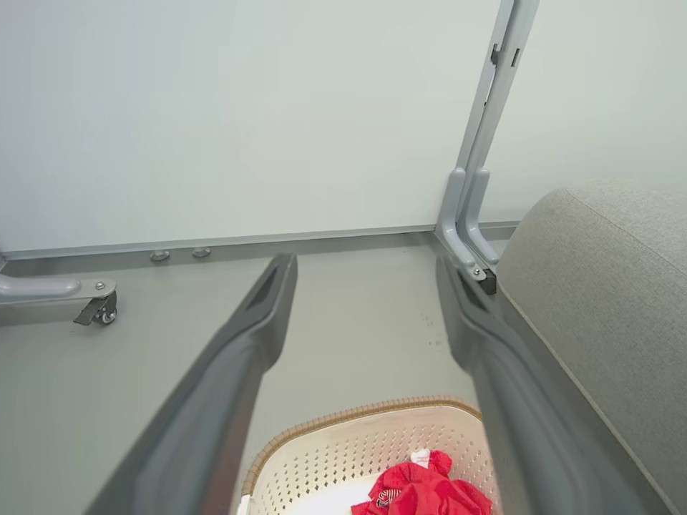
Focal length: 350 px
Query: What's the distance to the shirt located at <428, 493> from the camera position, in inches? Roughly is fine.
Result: 15 in.
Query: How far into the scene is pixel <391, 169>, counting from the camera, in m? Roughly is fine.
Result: 0.76 m.
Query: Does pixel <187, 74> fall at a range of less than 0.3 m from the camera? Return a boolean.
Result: False
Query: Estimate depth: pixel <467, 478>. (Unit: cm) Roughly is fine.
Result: 45 cm.
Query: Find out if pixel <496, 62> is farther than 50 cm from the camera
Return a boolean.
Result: True
